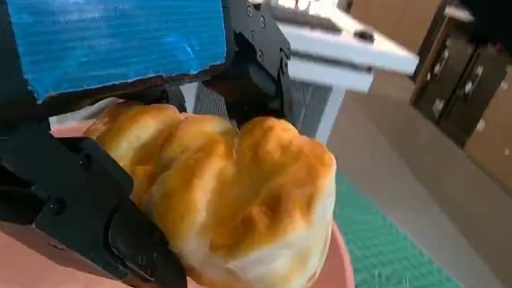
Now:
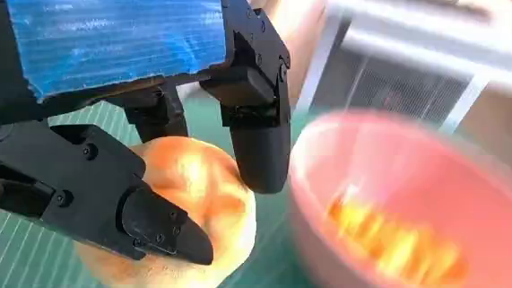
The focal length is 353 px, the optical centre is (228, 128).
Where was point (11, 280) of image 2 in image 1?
out of view
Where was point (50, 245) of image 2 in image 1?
out of view
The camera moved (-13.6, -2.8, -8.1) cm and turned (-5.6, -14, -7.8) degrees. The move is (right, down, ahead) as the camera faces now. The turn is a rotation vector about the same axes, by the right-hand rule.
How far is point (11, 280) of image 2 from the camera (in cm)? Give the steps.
Match in image 1: out of view, so can't triangulate
Depth ≈ 24.2 cm
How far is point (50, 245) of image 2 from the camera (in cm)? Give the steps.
Match in image 1: out of view, so can't triangulate
Depth ≈ 26.8 cm
